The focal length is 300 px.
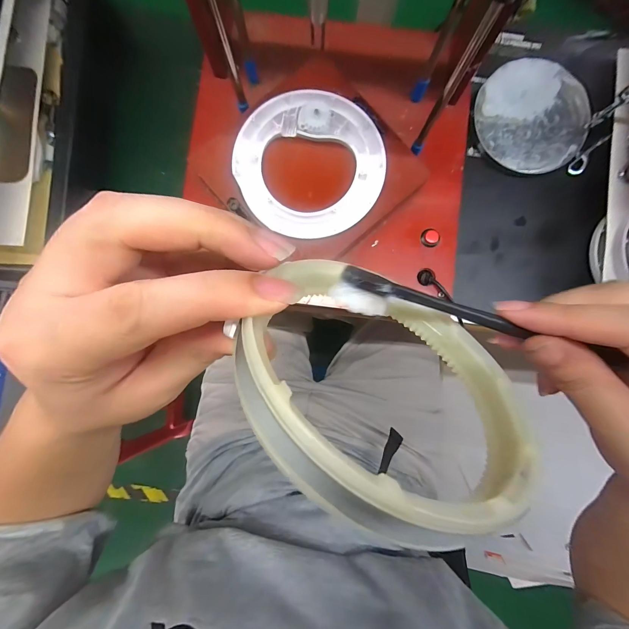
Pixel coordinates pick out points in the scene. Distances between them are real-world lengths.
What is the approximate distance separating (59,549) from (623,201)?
2.015ft

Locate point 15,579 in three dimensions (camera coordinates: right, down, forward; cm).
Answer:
(-19.4, 17.2, 19.4)

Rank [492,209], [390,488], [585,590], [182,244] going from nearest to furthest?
[390,488] → [182,244] → [585,590] → [492,209]

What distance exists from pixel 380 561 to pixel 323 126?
0.400 metres

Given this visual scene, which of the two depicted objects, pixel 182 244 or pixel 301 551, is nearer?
pixel 182 244

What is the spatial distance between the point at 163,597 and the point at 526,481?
0.823 feet

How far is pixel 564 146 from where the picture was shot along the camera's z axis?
34.8 cm

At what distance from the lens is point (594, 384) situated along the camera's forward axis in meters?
0.143

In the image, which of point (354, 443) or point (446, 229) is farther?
point (354, 443)

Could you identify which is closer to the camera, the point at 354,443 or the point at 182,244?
the point at 182,244

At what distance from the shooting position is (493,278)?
0.346 meters

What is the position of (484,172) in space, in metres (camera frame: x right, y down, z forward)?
(0.199, -0.166, 0.350)

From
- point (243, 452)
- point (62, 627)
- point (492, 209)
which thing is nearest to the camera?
point (62, 627)

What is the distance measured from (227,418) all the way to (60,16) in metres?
0.486

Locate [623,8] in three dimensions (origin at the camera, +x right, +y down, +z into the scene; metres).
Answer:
(0.371, -0.368, 0.359)

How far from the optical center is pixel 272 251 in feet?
0.366

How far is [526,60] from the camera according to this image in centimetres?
34.1

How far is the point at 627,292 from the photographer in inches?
5.53

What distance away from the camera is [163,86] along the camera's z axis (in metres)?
0.373

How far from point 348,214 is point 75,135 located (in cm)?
26.8

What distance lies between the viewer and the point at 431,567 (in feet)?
0.892

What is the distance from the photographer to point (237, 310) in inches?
3.78

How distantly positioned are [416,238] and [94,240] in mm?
272
